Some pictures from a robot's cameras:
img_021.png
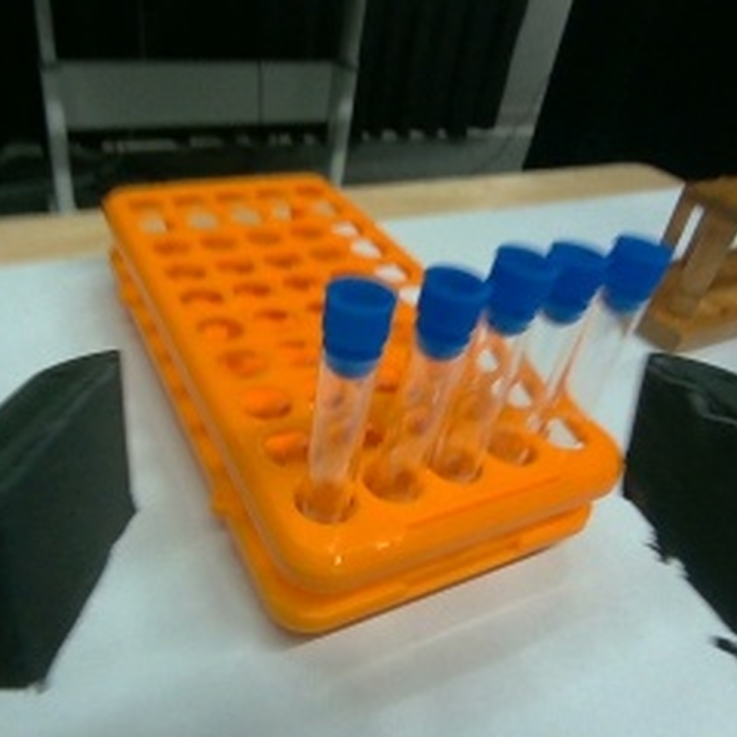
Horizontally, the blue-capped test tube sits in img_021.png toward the right.
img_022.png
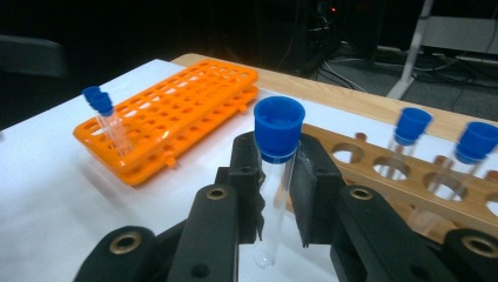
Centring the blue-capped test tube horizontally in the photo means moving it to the right.
